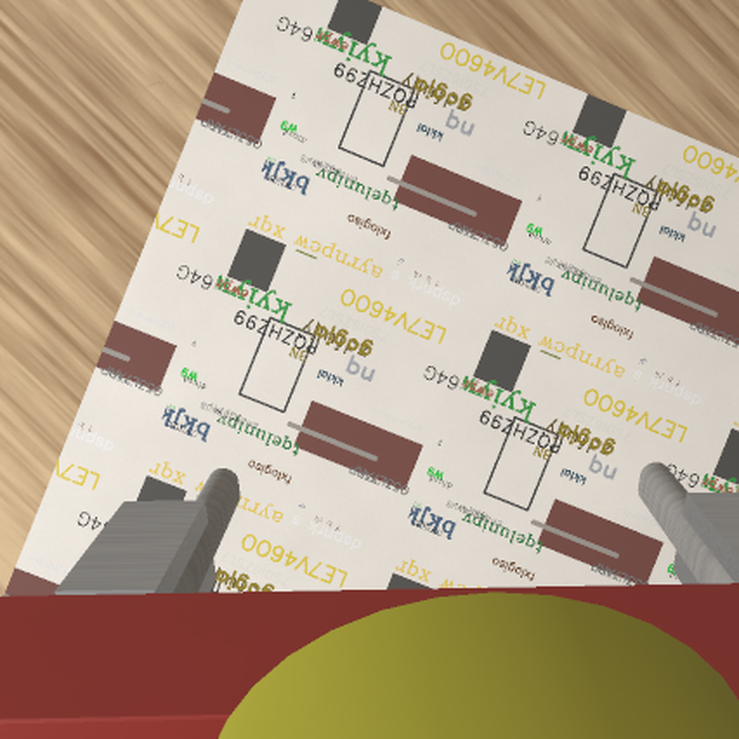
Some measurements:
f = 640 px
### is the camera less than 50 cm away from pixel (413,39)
Yes.

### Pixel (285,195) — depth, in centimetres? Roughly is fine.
21 cm.

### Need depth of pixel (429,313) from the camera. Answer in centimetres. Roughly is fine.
21 cm.

